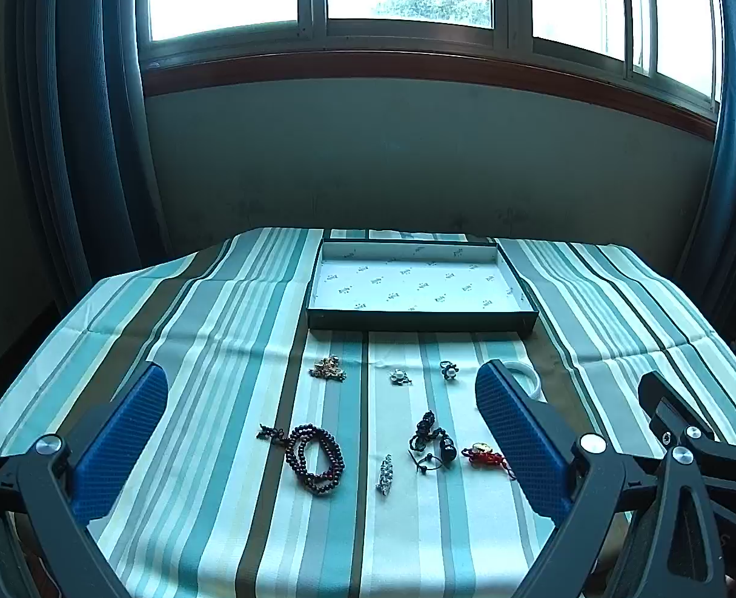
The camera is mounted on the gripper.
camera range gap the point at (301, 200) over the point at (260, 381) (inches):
22.9
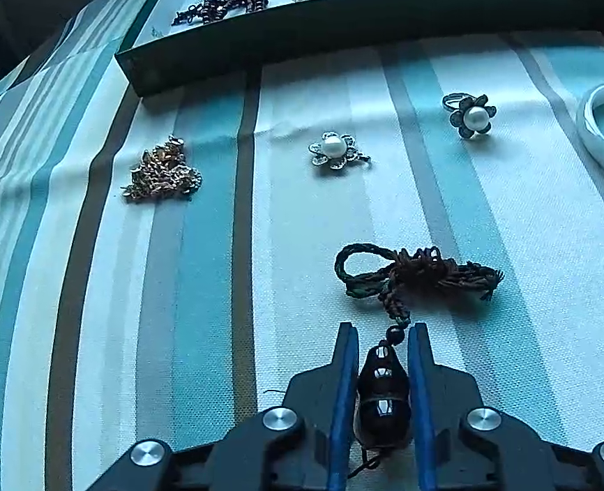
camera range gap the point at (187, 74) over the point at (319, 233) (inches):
3.0
